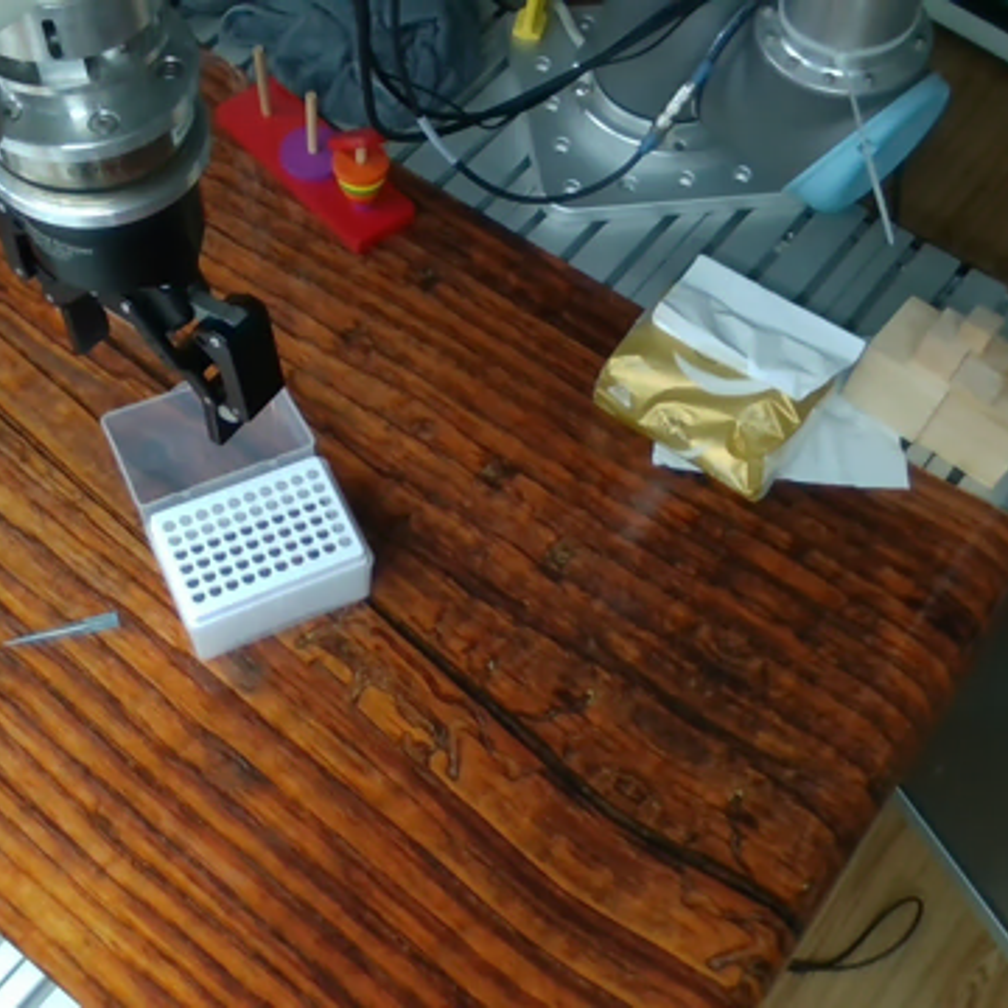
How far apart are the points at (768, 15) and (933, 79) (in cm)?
11.7
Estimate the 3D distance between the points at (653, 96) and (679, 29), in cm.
6.7
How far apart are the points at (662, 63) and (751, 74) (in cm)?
7.8
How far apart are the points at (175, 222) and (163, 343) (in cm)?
6.7
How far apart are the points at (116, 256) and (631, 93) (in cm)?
58.9
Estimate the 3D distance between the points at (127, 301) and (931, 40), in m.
0.57
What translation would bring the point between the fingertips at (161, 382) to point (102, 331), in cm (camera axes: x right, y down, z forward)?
-3.2, -2.7, 1.2
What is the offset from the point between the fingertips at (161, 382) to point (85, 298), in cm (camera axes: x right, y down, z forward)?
-3.4, -4.0, -1.5
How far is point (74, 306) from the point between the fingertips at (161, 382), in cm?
5.6
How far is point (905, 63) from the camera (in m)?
0.82
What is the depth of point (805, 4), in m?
0.80
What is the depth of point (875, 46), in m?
0.80
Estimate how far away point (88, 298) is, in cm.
63.6
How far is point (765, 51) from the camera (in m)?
0.85
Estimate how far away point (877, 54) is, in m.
0.81
